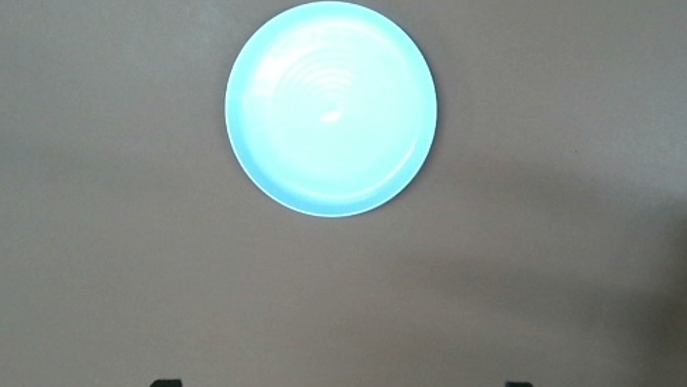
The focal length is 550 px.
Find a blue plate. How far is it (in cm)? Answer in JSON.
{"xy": [331, 108], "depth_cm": 48.4}
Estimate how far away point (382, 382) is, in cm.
53.2
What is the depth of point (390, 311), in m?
0.52
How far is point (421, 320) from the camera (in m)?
0.52
